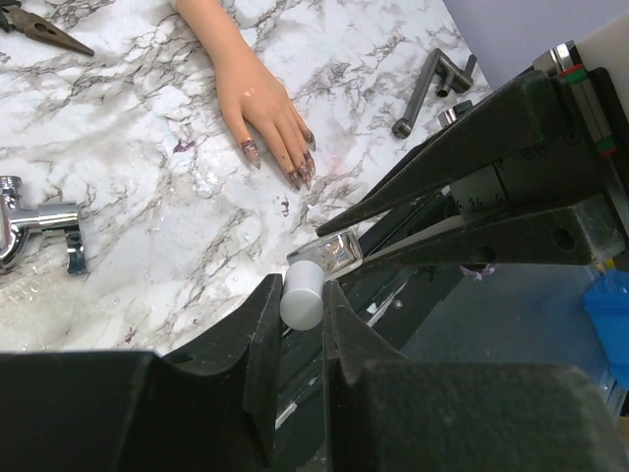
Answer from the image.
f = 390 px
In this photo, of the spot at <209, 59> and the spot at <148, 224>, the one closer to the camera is the spot at <148, 224>.
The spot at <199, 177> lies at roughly 17 inches from the camera.
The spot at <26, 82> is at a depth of 14 inches.
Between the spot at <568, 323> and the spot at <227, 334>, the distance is 32 inches.
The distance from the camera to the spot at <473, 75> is 28 inches.
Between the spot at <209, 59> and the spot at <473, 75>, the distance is 20 inches.
